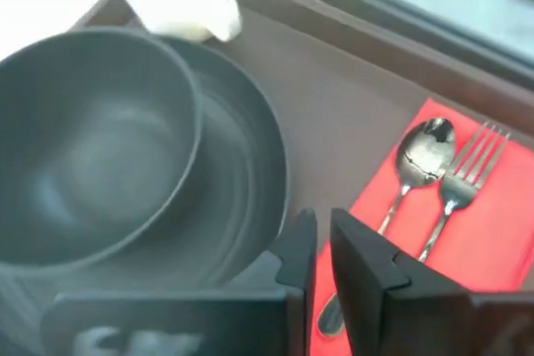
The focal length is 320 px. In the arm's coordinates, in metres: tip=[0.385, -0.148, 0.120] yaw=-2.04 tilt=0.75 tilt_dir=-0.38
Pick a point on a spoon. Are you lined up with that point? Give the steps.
Spoon: at (425, 148)
Going straight down, the gripper lands at: (320, 269)
Offset right in the picture ≈ 0.083 m
Offset up in the picture ≈ 0.088 m
Picture right, in the arm's axes = (cos(yaw), sin(yaw)) = (cos(-2.04), sin(-2.04)) = (-0.452, -0.892)
Picture up, in the arm's axes = (-sin(yaw), cos(yaw)) = (0.892, -0.452)
Move = offset right × picture right + offset up × picture up = 0.083 × (-0.452, -0.892) + 0.088 × (0.892, -0.452) = (0.041, -0.114) m
Goal = tip + move = (0.385, -0.148) + (0.041, -0.114) = (0.426, -0.262) m
Length of the move = √(0.041² + (-0.114)²) = 0.121 m
Lined up (within 0.02 m)? 0.121 ≥ 0.02, so no
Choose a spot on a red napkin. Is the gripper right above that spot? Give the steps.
Red napkin: at (514, 222)
Going straight down, the gripper lands at: (320, 269)
Offset right in the picture ≈ 0.136 m
Offset up in the picture ≈ 0.030 m
Picture right, in the arm's axes = (cos(yaw), sin(yaw)) = (cos(-2.04), sin(-2.04)) = (-0.452, -0.892)
Picture up, in the arm's axes = (-sin(yaw), cos(yaw)) = (0.892, -0.452)
Move = offset right × picture right + offset up × picture up = 0.136 × (-0.452, -0.892) + 0.030 × (0.892, -0.452) = (-0.035, -0.135) m
Goal = tip + move = (0.385, -0.148) + (-0.035, -0.135) = (0.350, -0.283) m
Length of the move = √((-0.035)² + (-0.135)²) = 0.139 m
Lined up (within 0.02 m)? 0.139 ≥ 0.02, so no
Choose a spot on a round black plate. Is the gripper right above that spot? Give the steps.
Round black plate: at (257, 169)
Going straight down, the gripper lands at: (320, 269)
Offset right in the picture ≈ -0.044 m
Offset up in the picture ≈ 0.071 m
Picture right, in the arm's axes = (cos(yaw), sin(yaw)) = (cos(-2.04), sin(-2.04)) = (-0.452, -0.892)
Picture up, in the arm's axes = (-sin(yaw), cos(yaw)) = (0.892, -0.452)
Move = offset right × picture right + offset up × picture up = -0.044 × (-0.452, -0.892) + 0.071 × (0.892, -0.452) = (0.083, 0.007) m
Goal = tip + move = (0.385, -0.148) + (0.083, 0.007) = (0.468, -0.141) m
Length of the move = √(0.083² + 0.007²) = 0.083 m
Lined up (within 0.02 m)? 0.083 ≥ 0.02, so no
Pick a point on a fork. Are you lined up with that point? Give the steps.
Fork: at (470, 162)
Going straight down, the gripper lands at: (320, 269)
Offset right in the picture ≈ 0.115 m
Offset up in the picture ≈ 0.076 m
Picture right, in the arm's axes = (cos(yaw), sin(yaw)) = (cos(-2.04), sin(-2.04)) = (-0.452, -0.892)
Picture up, in the arm's axes = (-sin(yaw), cos(yaw)) = (0.892, -0.452)
Move = offset right × picture right + offset up × picture up = 0.115 × (-0.452, -0.892) + 0.076 × (0.892, -0.452) = (0.016, -0.137) m
Goal = tip + move = (0.385, -0.148) + (0.016, -0.137) = (0.401, -0.285) m
Length of the move = √(0.016² + (-0.137)²) = 0.138 m
Lined up (within 0.02 m)? 0.138 ≥ 0.02, so no
